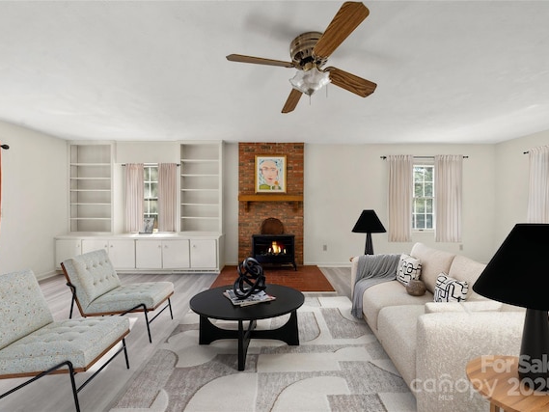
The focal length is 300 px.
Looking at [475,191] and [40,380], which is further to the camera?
[475,191]

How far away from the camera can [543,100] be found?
350cm

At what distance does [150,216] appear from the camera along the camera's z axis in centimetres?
600

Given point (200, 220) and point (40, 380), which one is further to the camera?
point (200, 220)

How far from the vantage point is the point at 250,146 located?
591 centimetres

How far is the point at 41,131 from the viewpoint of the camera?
489 centimetres

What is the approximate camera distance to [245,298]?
2.58 metres

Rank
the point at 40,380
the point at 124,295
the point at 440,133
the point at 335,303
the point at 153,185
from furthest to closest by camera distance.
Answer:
the point at 153,185
the point at 440,133
the point at 335,303
the point at 124,295
the point at 40,380

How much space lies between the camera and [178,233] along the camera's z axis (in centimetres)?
572

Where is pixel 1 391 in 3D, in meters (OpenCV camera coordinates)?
(-1.89, 1.28, 2.04)

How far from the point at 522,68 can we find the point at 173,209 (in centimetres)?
540

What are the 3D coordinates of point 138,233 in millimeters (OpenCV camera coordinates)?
(-2696, 533, 5837)

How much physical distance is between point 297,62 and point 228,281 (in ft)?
12.2

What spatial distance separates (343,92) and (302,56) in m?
1.20

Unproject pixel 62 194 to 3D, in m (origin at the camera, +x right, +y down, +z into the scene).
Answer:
(-3.99, -0.22, 5.52)

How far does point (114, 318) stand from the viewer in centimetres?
221

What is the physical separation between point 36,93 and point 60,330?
2603mm

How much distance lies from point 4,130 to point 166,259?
307 centimetres

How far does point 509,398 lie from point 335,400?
1.07 meters

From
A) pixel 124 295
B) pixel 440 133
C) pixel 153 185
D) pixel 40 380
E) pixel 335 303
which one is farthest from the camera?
pixel 153 185

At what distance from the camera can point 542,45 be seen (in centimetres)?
229

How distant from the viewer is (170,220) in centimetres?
579
